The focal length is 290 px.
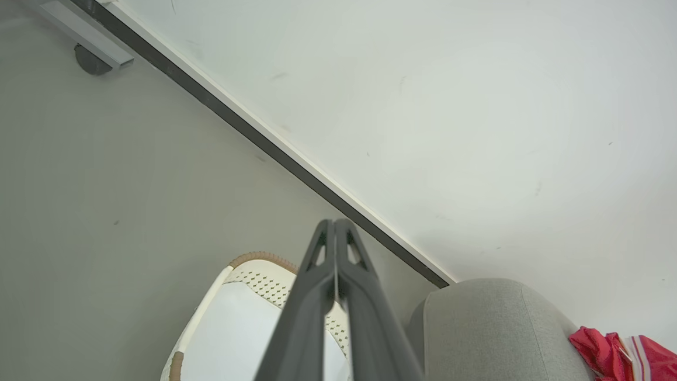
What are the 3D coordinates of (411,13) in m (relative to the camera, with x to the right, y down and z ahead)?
(0.134, -0.326, 0.537)

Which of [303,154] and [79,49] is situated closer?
[79,49]

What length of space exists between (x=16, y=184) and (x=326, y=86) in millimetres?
566

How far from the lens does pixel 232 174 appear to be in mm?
666

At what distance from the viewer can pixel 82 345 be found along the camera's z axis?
338mm

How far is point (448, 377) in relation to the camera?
0.533 metres

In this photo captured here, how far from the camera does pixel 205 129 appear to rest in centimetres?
67.9

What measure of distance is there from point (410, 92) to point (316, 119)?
22.3 centimetres

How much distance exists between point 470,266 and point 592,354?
0.416 m

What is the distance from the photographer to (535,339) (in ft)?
1.641

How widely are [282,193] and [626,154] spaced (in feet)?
2.586

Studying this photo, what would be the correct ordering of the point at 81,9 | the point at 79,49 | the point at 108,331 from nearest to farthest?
the point at 108,331 → the point at 79,49 → the point at 81,9

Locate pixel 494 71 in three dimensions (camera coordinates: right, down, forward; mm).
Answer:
(305, -233, 571)

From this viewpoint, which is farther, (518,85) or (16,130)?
(518,85)

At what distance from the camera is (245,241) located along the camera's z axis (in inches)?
23.25

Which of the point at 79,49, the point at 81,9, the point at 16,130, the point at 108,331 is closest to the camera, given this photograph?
the point at 108,331

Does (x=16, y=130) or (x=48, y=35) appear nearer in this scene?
(x=16, y=130)

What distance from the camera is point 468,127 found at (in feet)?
2.120

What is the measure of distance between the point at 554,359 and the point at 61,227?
828mm

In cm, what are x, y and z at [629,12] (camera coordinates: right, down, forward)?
(49.4, -30.2, 47.7)

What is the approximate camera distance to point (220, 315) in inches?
16.47

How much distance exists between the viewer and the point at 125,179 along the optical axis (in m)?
0.494

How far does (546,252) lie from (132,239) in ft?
3.337
